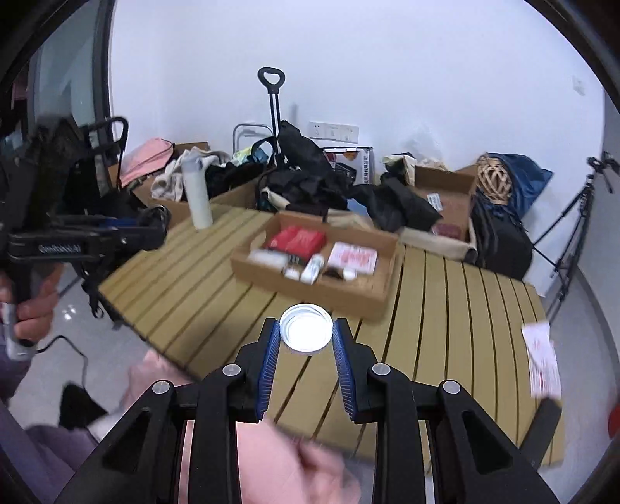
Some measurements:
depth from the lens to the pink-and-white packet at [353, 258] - 53.5 centimetres
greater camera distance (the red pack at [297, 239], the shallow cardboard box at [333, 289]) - the red pack
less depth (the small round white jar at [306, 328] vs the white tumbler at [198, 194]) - the small round white jar
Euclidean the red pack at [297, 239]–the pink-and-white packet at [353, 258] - 13.8 centimetres
